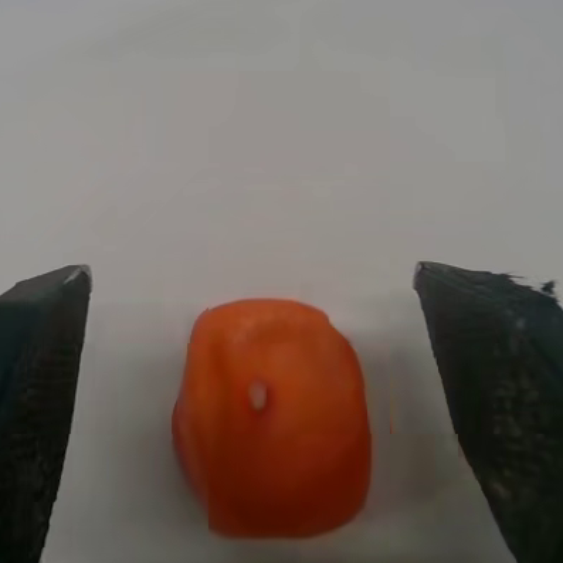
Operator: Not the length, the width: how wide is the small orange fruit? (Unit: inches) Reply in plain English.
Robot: roughly 1.2 inches
